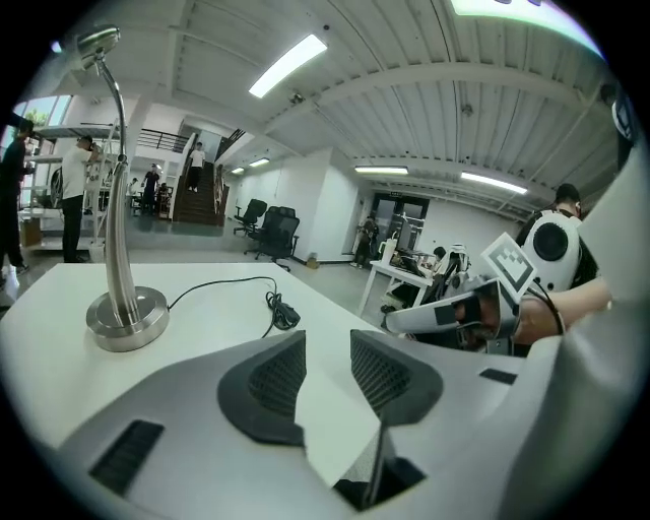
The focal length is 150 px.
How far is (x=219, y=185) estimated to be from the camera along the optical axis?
433.8 centimetres

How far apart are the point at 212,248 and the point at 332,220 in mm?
2798

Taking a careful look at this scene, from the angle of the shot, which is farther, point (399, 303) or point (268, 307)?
point (399, 303)

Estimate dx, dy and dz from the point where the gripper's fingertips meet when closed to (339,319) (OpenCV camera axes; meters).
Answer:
(0.025, 0.102, 0.260)

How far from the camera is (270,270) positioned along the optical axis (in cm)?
56.4

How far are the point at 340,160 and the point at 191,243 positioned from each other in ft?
12.468

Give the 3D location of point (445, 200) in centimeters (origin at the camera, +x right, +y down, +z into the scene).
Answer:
(338.1, -164.0, 358.6)

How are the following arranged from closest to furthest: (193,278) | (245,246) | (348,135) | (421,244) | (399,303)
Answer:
(193,278), (399,303), (348,135), (245,246), (421,244)

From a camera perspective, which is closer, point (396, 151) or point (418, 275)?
point (418, 275)

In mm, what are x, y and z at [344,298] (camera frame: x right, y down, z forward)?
(297, 655, 2444)

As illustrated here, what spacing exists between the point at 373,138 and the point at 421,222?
110.19 inches

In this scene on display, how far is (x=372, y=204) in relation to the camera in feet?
16.003

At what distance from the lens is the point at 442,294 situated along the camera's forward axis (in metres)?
1.359

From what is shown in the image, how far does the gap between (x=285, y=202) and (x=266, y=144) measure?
1680mm

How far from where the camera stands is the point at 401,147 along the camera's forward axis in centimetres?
238.5

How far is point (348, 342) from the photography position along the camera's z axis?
11.48 inches

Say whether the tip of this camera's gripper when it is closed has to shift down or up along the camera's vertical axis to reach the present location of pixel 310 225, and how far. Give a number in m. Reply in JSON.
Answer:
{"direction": "up", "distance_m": 0.773}

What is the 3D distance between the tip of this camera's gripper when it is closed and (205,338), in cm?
23.7

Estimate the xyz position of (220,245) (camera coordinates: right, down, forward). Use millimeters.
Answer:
(-2319, -280, 2979)

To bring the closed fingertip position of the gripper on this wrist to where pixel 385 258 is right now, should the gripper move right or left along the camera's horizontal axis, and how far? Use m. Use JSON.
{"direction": "right", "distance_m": 0.592}

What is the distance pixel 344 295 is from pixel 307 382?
2414 mm

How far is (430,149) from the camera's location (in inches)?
82.59

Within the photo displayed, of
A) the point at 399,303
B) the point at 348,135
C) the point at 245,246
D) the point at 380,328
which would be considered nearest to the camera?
the point at 380,328

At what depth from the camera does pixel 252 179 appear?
5022 mm

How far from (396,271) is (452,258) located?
0.613 m

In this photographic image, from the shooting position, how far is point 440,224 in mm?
3711

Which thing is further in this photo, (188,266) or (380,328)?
(380,328)
